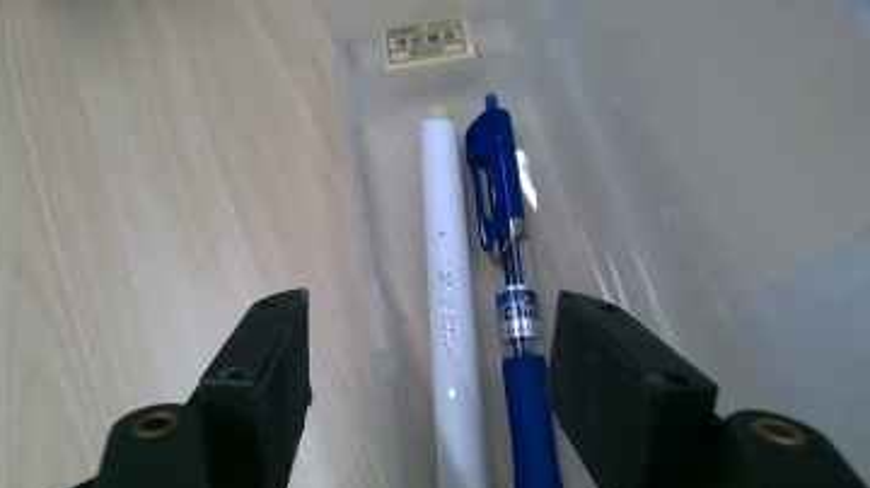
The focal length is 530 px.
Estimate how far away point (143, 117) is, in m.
0.21
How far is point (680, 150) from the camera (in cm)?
17.4
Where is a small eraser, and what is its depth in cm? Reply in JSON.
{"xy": [438, 114], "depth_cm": 17.7}
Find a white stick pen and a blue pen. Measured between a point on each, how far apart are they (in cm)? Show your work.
White stick pen: pixel (448, 300), depth ~ 14.8 cm
Blue pen: pixel (515, 315), depth ~ 14.5 cm
Offset across the image ~ 1.9 cm
Depth offset = 14.8 - 14.5 = 0.3 cm
Total distance = sqrt(offset across the image**2 + depth offset**2) = sqrt(1.9**2 + 0.3**2) = 1.9 cm
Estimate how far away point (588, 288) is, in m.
0.16
